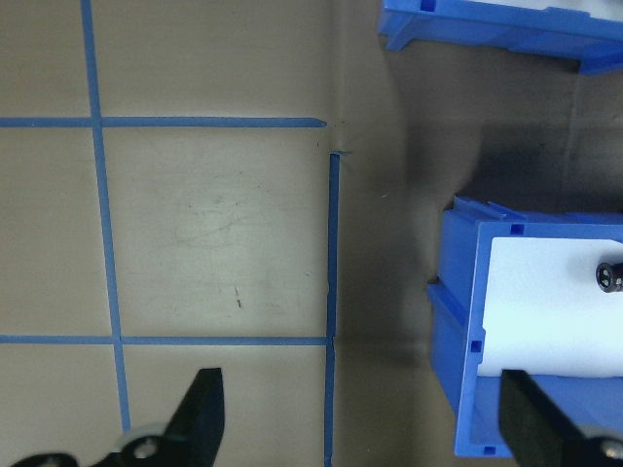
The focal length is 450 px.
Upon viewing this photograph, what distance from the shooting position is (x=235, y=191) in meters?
0.470

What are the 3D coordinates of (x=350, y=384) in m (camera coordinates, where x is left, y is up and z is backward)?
(-0.041, -0.174, -0.519)

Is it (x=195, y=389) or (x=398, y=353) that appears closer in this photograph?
(x=195, y=389)

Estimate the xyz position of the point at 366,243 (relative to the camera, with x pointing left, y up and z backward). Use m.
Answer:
(-0.054, -0.011, -0.482)

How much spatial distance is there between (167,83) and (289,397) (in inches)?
14.45

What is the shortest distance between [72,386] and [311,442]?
28.7 centimetres

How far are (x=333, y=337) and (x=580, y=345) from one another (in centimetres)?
26.4

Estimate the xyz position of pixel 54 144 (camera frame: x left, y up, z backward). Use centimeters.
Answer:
(26.7, 9.2, -46.0)

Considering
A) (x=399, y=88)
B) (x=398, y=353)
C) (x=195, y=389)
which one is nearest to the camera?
(x=195, y=389)

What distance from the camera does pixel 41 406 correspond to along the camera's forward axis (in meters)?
0.528

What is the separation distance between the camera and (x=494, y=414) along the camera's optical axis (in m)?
0.418

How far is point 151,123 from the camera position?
45.5 centimetres

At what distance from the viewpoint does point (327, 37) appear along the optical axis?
437 mm

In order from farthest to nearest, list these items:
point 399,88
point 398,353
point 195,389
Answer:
1. point 398,353
2. point 399,88
3. point 195,389

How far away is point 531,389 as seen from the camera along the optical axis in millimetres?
124

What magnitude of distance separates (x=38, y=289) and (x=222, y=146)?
261 mm

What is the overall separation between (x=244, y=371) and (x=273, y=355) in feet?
0.125

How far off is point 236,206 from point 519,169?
11.66 inches

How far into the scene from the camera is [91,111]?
45.3cm

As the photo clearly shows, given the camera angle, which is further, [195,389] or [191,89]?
[191,89]

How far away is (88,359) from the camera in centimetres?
51.4

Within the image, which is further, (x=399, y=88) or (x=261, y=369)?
(x=261, y=369)

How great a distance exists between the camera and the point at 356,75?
17.50 inches
